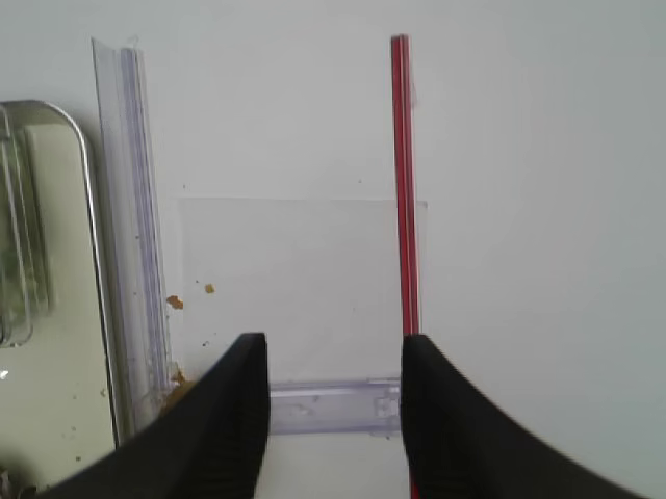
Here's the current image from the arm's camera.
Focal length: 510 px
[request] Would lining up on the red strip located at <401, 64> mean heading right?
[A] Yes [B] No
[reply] [A]
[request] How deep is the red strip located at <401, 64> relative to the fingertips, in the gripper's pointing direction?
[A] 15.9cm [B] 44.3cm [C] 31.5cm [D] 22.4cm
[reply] [D]
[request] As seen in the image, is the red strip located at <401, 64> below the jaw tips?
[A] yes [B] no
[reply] [B]
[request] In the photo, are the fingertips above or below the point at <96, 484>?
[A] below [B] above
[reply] [B]
